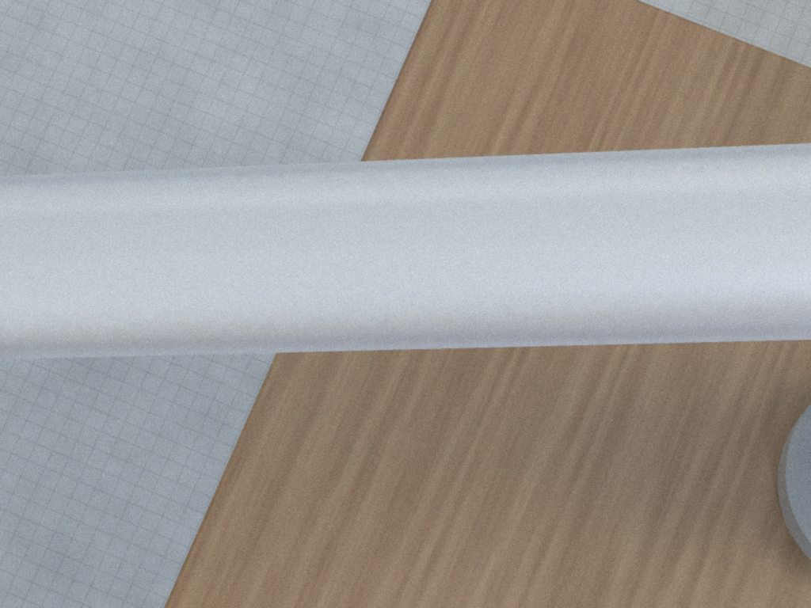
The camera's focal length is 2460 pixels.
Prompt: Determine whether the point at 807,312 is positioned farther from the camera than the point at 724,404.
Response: No.

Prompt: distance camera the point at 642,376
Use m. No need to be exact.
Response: 1.3

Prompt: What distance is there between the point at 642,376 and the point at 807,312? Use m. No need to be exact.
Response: 0.5

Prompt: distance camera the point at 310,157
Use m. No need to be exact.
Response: 2.3

